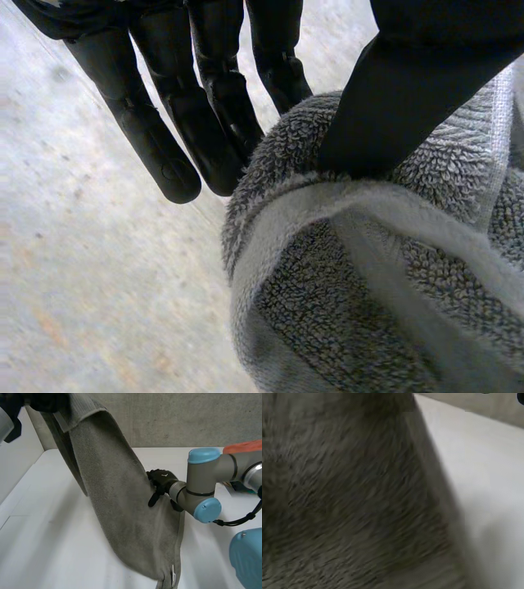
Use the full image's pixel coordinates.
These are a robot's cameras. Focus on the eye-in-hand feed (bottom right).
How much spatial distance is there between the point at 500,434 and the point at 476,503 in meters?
0.182

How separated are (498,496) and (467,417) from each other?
211 mm

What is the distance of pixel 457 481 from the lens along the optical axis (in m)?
0.419

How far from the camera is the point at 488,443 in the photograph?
486 millimetres

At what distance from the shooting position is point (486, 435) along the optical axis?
0.508m

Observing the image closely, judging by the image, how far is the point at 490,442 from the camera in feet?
1.608

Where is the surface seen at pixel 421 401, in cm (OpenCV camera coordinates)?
(5.6, -17.6, 61.3)

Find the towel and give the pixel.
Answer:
(334, 547)

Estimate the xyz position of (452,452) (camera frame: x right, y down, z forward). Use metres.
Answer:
(0.089, -0.058, 0.469)

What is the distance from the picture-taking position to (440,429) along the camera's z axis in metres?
0.512

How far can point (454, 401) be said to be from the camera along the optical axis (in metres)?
0.606

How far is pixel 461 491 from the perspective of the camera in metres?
0.406

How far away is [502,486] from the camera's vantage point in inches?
16.26
